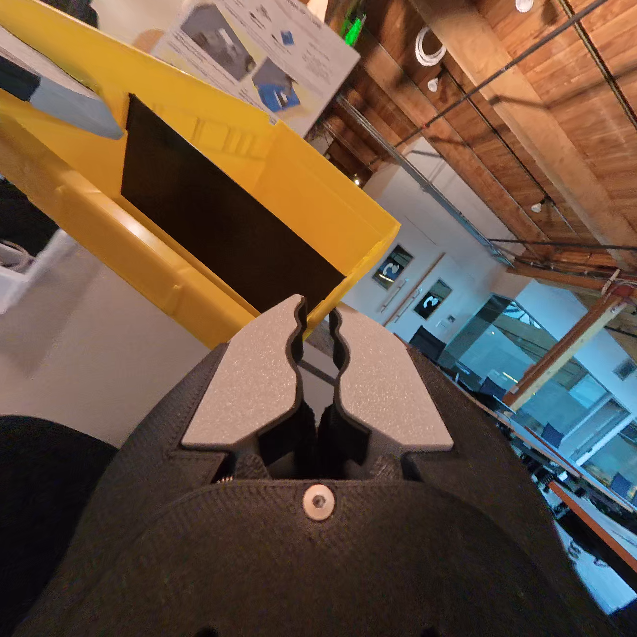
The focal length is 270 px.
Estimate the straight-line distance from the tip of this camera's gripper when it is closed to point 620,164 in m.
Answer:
4.27

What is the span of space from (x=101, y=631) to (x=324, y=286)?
0.565 ft

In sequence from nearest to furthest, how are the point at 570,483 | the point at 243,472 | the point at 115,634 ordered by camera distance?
the point at 115,634 → the point at 243,472 → the point at 570,483

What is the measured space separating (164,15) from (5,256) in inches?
207.14

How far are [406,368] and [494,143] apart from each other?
4721 mm

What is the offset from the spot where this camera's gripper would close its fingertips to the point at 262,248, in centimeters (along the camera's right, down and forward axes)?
(-4.0, -4.3, 5.0)

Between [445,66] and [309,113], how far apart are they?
12.419 ft

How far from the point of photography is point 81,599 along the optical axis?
1.57 inches

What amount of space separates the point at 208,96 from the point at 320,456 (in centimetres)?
37.8

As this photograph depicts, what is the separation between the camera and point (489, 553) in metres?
0.04

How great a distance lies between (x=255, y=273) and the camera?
0.20 m

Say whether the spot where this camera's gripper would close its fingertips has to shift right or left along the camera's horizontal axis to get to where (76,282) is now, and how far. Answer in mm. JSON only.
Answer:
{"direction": "left", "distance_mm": 320}

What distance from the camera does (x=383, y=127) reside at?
15.554 feet

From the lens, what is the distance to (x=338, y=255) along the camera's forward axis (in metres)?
0.39

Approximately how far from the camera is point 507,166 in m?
3.72

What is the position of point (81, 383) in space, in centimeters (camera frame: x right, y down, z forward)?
(-21.5, 5.9, 24.3)

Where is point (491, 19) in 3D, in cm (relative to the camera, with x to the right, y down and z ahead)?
(152.1, -263.2, 234.9)

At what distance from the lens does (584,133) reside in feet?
8.78

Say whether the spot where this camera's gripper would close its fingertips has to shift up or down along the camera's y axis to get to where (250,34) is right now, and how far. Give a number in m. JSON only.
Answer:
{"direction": "up", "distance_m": 0.521}

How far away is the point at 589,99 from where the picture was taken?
7.854 ft

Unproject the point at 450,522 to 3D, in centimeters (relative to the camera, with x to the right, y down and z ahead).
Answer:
(2.3, 3.6, 4.7)

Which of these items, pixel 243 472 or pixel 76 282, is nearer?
pixel 243 472

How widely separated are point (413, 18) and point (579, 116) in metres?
1.95

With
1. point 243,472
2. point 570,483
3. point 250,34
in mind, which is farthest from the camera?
point 570,483

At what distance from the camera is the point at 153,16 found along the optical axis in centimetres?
345.3

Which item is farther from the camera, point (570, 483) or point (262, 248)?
point (570, 483)
